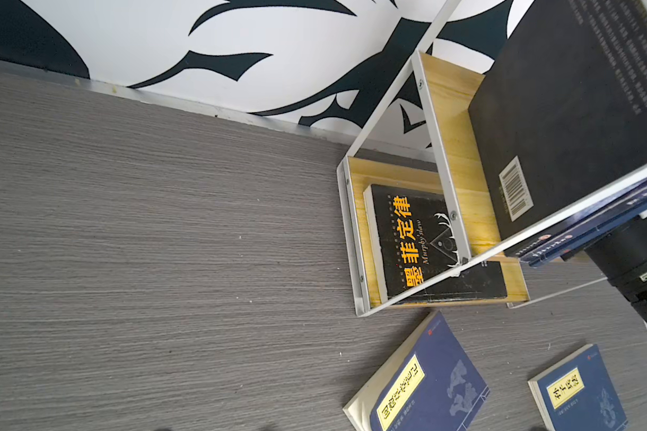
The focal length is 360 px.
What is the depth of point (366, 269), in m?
0.439
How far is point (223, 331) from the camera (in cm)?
37.7
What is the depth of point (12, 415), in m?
0.284
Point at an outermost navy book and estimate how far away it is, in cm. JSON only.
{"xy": [416, 405], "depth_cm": 43.4}
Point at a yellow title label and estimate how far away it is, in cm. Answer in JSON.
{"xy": [413, 375], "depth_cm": 44.2}
